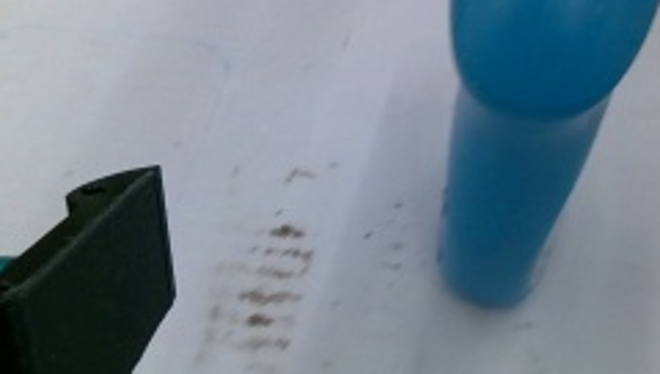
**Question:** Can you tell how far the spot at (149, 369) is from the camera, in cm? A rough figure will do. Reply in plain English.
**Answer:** The depth of the spot at (149, 369) is 27 cm.

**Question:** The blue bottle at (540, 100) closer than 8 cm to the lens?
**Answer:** No

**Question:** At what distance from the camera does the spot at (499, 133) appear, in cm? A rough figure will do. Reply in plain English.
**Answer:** The depth of the spot at (499, 133) is 16 cm.

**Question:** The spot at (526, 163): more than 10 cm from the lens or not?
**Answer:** Yes

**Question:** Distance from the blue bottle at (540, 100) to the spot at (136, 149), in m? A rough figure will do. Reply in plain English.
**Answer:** The estimated distance from the blue bottle at (540, 100) to the spot at (136, 149) is 0.25 m.

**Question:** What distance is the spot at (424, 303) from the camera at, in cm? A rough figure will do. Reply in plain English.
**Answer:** The depth of the spot at (424, 303) is 27 cm.

